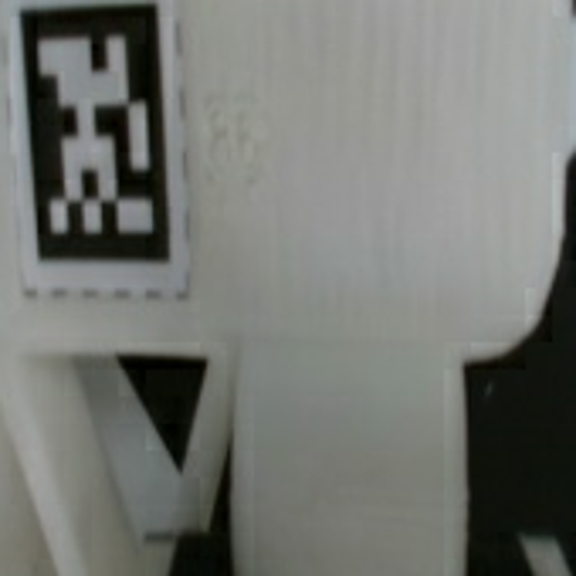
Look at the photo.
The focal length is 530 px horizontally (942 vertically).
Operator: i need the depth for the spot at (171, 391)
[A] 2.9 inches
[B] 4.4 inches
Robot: B
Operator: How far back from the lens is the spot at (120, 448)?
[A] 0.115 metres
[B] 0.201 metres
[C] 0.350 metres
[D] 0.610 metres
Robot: A
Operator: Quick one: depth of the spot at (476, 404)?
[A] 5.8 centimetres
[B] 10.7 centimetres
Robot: B
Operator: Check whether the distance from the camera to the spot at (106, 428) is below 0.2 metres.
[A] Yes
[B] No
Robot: A
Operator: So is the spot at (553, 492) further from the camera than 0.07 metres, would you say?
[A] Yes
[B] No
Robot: A
